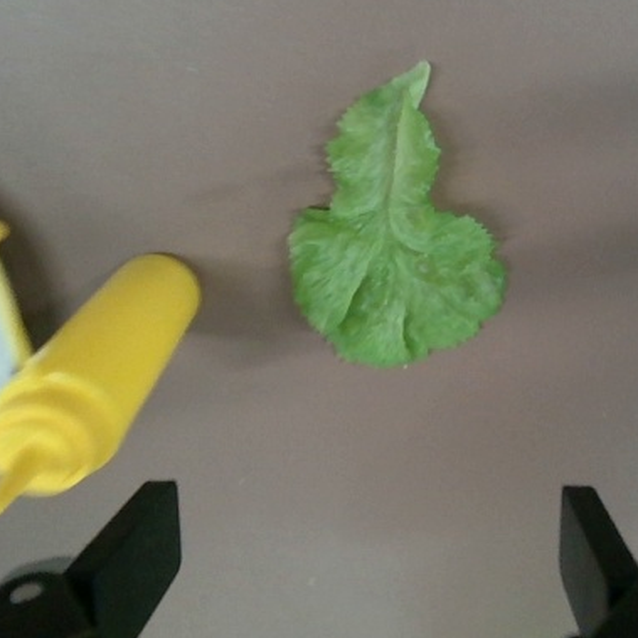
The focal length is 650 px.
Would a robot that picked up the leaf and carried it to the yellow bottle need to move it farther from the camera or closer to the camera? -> closer
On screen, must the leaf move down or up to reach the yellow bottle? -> down
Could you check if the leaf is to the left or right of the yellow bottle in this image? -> right
